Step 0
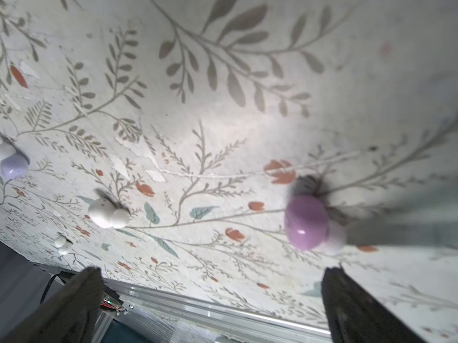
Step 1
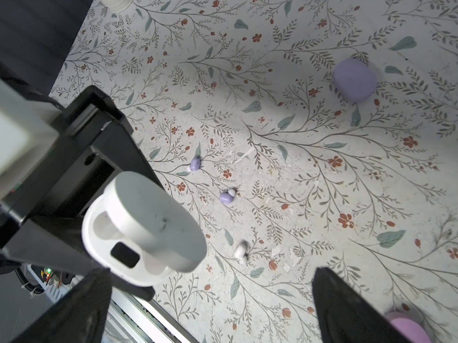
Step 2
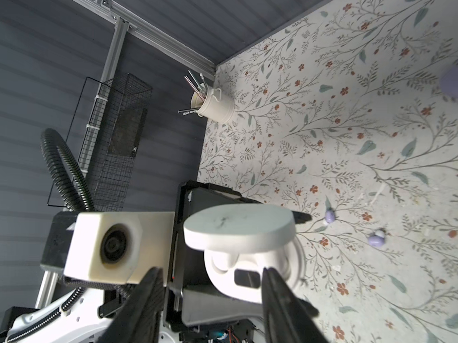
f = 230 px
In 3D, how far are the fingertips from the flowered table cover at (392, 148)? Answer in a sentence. Right now, the flowered table cover at (392, 148) is 16.5 inches from the gripper tips.
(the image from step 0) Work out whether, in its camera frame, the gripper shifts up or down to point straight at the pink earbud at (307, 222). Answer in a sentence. As shown by the wrist cam, the gripper reaches the pink earbud at (307, 222) in aim by moving up.
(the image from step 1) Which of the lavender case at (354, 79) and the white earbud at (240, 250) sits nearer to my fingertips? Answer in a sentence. Out of the lavender case at (354, 79) and the white earbud at (240, 250), the TCP is closer to the white earbud.
